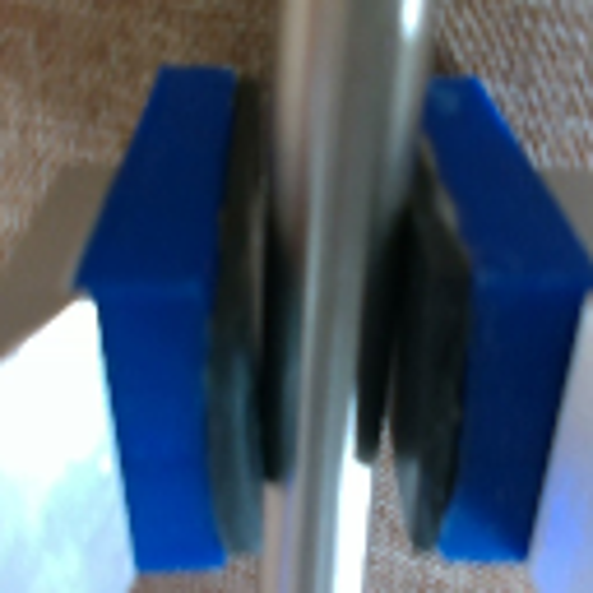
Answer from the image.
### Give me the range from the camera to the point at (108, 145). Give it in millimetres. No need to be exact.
roughly 100 millimetres

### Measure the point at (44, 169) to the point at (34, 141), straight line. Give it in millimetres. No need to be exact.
roughly 4 millimetres

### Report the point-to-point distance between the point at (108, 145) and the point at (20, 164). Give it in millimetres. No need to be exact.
roughly 16 millimetres

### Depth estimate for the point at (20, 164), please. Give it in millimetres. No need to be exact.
roughly 102 millimetres

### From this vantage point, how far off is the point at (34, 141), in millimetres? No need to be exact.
roughly 101 millimetres

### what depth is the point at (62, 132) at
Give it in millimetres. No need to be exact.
roughly 101 millimetres

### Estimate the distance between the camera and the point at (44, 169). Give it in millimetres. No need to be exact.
roughly 102 millimetres

